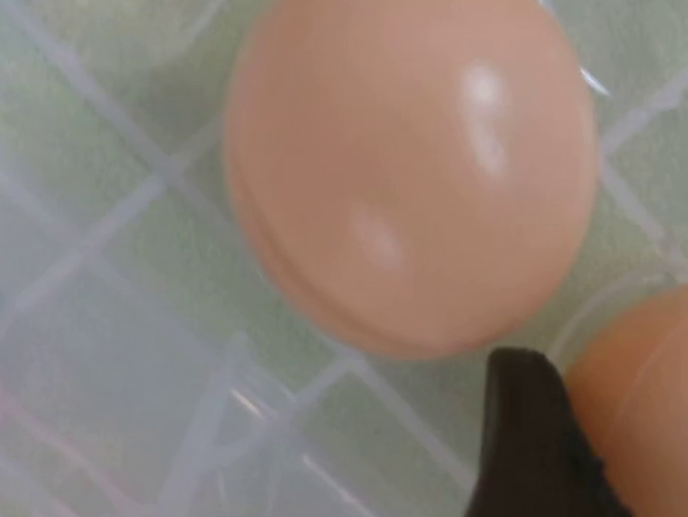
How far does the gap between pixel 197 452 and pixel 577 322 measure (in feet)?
0.209

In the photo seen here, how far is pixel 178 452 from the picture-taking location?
145 mm

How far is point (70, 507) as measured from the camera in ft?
0.488

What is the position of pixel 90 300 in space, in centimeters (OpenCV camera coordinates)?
(-3.9, 0.6, 13.8)

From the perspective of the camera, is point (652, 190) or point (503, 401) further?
point (652, 190)

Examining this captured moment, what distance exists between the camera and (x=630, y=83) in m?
0.122

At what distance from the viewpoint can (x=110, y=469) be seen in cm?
14.7

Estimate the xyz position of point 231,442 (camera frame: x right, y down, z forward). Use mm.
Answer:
(-18, 29, 143)

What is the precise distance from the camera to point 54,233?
5.25 inches

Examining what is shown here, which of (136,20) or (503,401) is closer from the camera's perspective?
(503,401)

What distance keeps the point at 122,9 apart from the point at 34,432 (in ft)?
0.224

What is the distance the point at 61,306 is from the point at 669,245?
9.2cm

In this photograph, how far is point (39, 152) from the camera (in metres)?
0.132

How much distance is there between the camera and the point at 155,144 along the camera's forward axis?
0.130 meters

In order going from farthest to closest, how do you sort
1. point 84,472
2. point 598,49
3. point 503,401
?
point 84,472 → point 598,49 → point 503,401

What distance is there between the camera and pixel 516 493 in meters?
0.078

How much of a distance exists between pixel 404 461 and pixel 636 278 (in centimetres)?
4.6

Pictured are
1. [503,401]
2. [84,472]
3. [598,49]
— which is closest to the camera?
[503,401]

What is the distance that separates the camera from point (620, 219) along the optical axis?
0.419 feet

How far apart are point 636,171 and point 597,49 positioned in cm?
1.8

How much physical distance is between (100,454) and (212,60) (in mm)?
66

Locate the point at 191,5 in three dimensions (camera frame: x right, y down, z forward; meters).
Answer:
(-0.021, -0.036, 0.124)

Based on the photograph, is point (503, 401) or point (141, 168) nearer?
point (503, 401)
